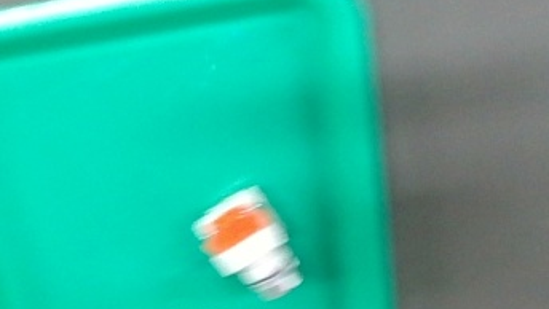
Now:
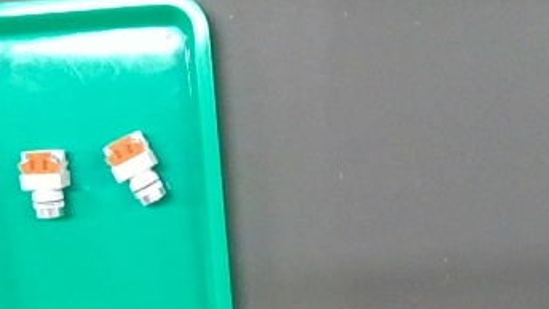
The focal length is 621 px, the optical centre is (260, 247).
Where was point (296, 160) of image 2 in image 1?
[484, 207]
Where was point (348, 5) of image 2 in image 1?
out of view
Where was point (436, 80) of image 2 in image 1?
out of view
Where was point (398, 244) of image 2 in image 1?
out of view
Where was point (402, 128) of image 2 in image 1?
out of view
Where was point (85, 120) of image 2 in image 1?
[160, 175]
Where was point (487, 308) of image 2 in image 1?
out of view
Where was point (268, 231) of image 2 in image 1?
[440, 308]
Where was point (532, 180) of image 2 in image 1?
out of view
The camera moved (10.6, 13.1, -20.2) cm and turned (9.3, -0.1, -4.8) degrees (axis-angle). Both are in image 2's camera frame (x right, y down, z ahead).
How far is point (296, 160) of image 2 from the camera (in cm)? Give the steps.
Match in image 1: (484, 207)
Lens distortion: small
Corrected for the turn = (484, 207) rotated by (-9.3, 0.1, 4.8) degrees = (485, 327)
Shift in x = 485 − 296 = 189 px
Pixels from centre = 485 − 260 = 225 px
Depth = (focal length × move right − pixels from centre × move ahead) ÷ shift = (621 × 10.6 − 225 × (-20.2)) ÷ 189 = (6582.6 − (-4545)) ÷ 189 = 11127.6 ÷ 189 = 58.9 cm
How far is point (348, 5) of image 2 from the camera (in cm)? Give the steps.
Match in image 1: out of view, so can't triangulate
Estimated depth ≈ 55.4 cm
